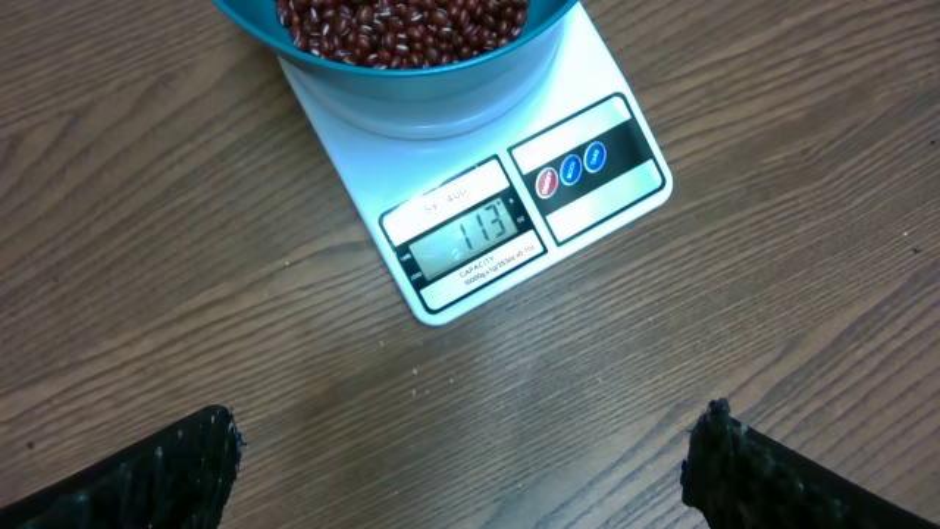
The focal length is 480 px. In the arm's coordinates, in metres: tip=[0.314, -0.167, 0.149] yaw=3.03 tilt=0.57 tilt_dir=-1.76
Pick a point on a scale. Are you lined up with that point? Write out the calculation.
Scale: pixel (497, 178)
Where the gripper would land: (453, 365)
Gap right in the picture ≈ 0.020 m
Gap up in the picture ≈ 0.093 m
Picture right, in the arm's axes = (cos(yaw), sin(yaw)) = (cos(3.03), sin(3.03)) = (-0.994, 0.111)
Picture up, in the arm's axes = (-sin(yaw), cos(yaw)) = (-0.111, -0.994)
Move = gap right × picture right + gap up × picture up = 0.020 × (-0.994, 0.111) + 0.093 × (-0.111, -0.994) = (-0.030, -0.090) m
Goal = tip + move = (0.314, -0.167) + (-0.030, -0.090) = (0.284, -0.257) m
Length of the move = √((-0.030)² + (-0.090)²) = 0.095 m
Lined up (within 0.02 m)? 0.095 ≥ 0.02, so no
